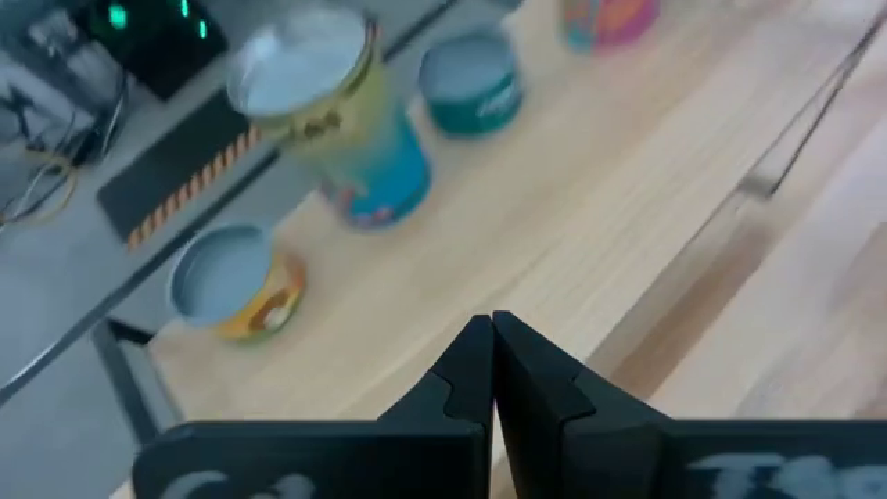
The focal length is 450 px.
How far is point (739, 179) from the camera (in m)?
0.217
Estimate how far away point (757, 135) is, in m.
0.226
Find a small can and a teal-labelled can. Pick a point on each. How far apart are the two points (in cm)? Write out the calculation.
Small can: at (236, 284), depth ≈ 23.0 cm
Teal-labelled can: at (469, 75), depth ≈ 26.1 cm
Difference in the image plane ≈ 17.0 cm
Depth difference = 26.1 - 23.0 = 3.1 cm
Distance = √(difference in the image plane² + depth difference²) = √(17.0² + 3.1²) = 17.3 cm
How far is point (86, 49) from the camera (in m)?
2.049
